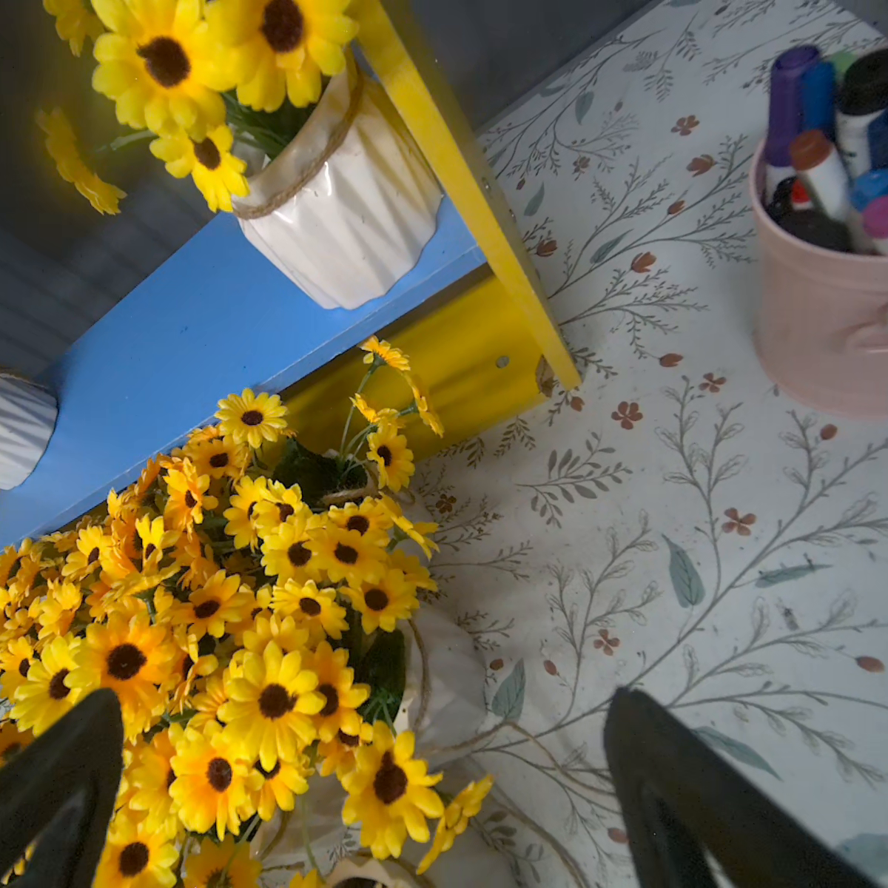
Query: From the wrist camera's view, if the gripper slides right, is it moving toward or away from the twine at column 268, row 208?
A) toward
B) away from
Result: B
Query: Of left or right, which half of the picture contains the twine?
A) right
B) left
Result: B
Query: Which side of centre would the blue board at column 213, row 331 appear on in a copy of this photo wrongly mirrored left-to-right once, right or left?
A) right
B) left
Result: A
